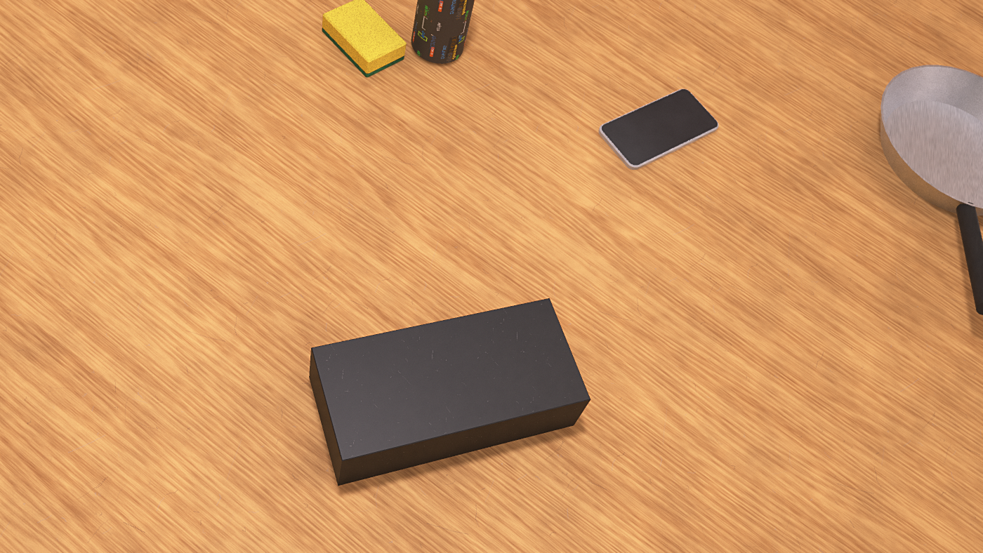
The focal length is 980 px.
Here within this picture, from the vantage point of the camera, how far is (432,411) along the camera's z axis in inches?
35.54

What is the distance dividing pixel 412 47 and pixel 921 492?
0.772 meters

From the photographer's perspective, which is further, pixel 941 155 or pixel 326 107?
pixel 941 155

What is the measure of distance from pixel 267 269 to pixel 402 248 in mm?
145

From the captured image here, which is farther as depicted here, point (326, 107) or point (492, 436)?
point (326, 107)

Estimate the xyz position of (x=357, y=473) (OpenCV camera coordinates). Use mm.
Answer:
(-123, 181, 904)

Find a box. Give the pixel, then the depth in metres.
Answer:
[444, 389], 0.917 metres

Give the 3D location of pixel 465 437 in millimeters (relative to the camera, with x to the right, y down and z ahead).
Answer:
(-25, 150, 916)

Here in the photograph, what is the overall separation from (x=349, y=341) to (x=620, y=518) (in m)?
0.313

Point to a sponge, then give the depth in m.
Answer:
[364,37], 1.177 m

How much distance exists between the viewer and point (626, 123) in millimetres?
1214

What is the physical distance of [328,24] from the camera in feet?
3.890

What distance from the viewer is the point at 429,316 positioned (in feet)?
3.378

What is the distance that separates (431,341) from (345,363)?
0.279ft

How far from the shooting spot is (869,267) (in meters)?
1.177

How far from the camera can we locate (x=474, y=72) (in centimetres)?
122.1

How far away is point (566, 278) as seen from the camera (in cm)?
108.7

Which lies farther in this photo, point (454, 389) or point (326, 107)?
point (326, 107)

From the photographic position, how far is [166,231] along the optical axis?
102.4 centimetres
